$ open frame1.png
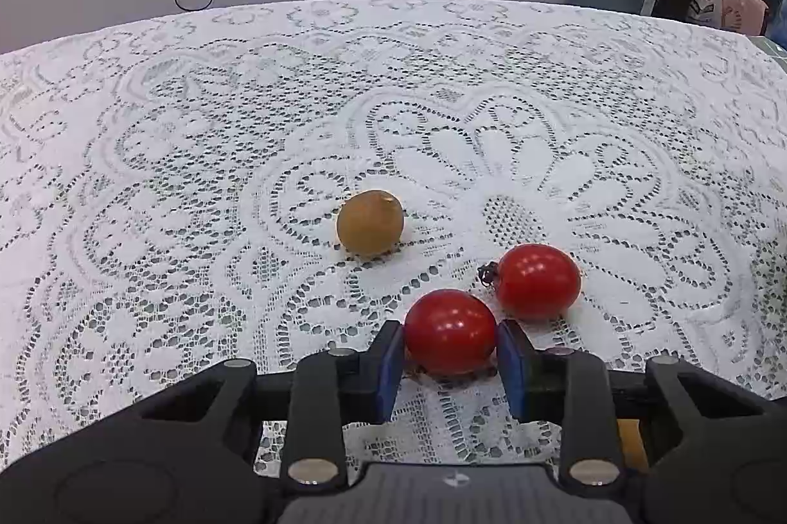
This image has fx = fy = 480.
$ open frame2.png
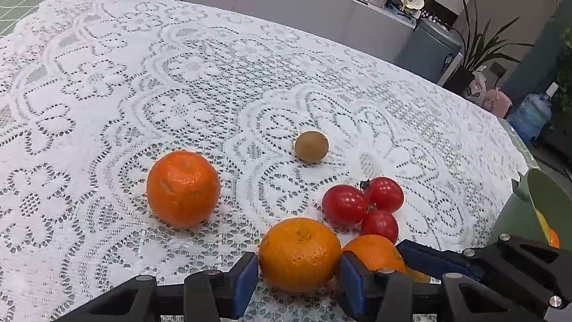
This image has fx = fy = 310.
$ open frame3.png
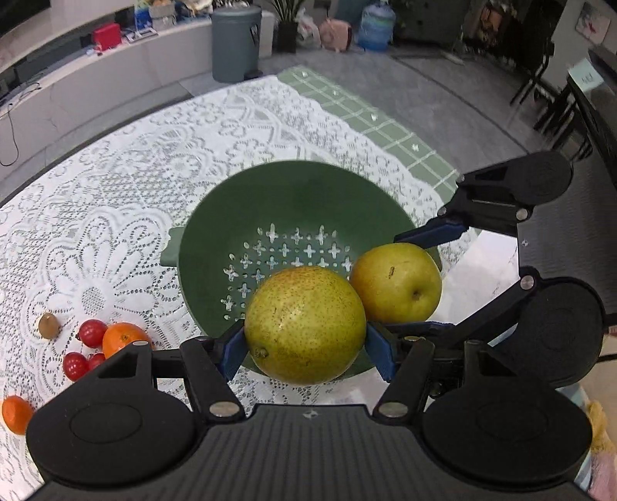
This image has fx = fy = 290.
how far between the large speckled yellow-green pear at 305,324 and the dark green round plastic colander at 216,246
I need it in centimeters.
about 16.2 centimeters
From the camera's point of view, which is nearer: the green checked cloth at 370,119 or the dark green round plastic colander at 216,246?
the dark green round plastic colander
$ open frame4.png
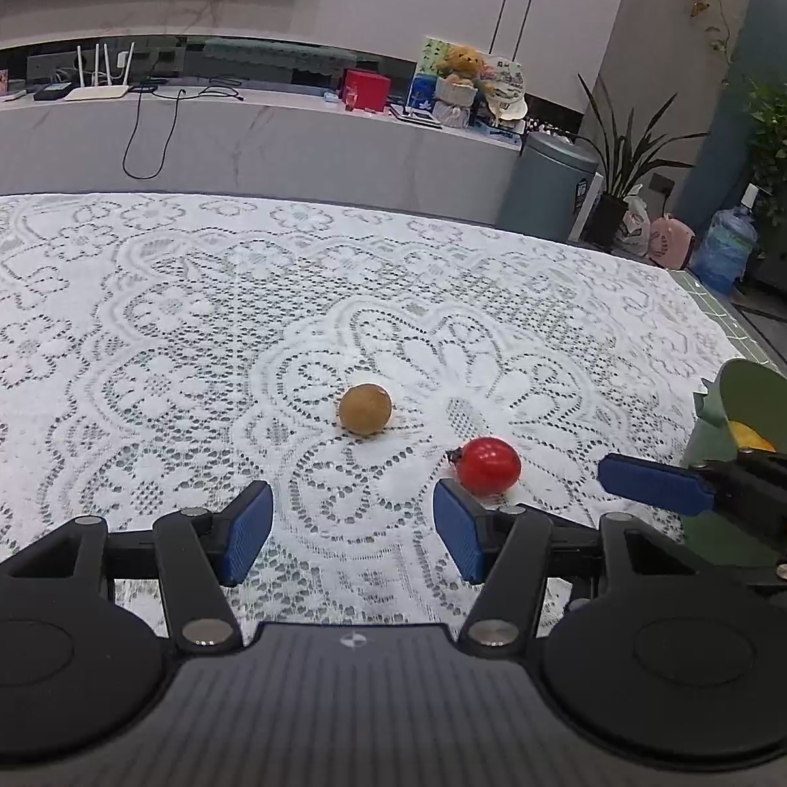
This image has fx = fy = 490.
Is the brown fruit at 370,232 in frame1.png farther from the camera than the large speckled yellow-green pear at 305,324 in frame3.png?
yes
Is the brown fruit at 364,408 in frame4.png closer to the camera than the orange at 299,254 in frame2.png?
no
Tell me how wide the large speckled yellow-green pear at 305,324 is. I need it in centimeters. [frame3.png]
about 5.7 centimeters
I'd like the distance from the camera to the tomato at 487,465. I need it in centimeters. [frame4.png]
about 22.7 centimeters
